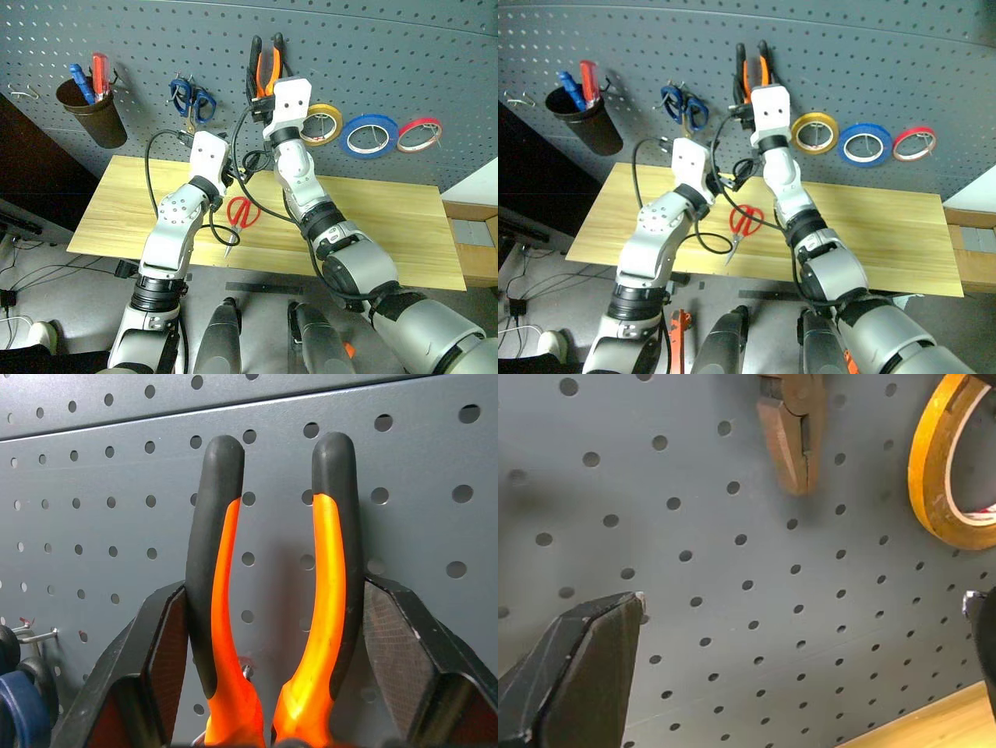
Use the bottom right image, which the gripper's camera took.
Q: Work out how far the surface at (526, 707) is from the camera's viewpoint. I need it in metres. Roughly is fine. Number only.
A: 0.07
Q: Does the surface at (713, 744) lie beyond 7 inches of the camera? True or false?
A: True.
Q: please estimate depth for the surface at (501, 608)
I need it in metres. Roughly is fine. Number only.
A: 0.20
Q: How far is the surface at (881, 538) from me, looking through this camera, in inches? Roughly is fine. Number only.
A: 10
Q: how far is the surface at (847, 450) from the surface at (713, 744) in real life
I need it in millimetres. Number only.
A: 188
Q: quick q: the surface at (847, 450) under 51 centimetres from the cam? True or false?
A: True.
